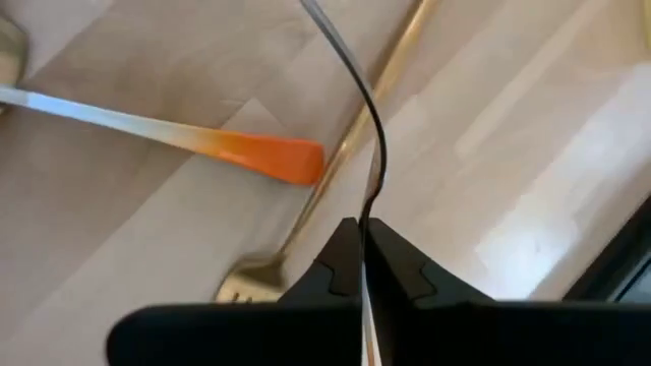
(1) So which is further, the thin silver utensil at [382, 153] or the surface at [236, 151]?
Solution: The thin silver utensil at [382, 153] is further away.
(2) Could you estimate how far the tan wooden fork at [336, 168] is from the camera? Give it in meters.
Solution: The tan wooden fork at [336, 168] sits about 0.142 meters away.
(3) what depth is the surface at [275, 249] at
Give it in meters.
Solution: The depth is 0.142 meters.
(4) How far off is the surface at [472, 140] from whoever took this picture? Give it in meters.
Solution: Somewhere near 0.168 meters.
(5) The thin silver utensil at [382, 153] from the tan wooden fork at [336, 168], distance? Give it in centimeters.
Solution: Roughly 2.3 centimeters in a straight line.
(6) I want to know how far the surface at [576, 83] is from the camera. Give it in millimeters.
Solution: The surface at [576, 83] sits about 187 millimeters away.
